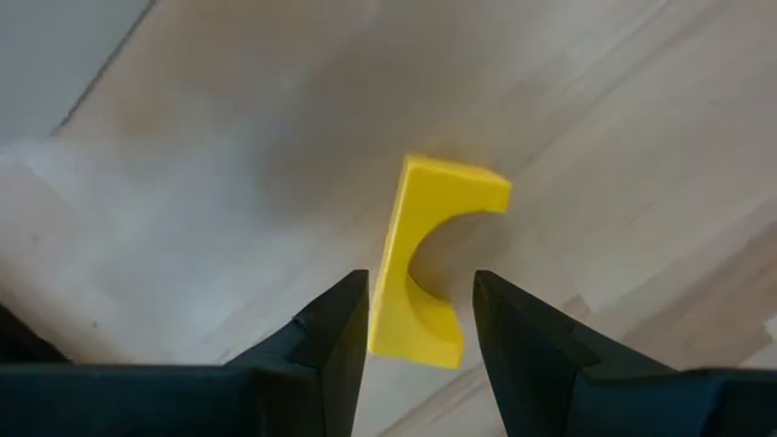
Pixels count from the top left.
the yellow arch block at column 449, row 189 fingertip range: 2.9 cm.
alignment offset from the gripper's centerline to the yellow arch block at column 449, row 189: Right 0.6 cm; up 2.6 cm.
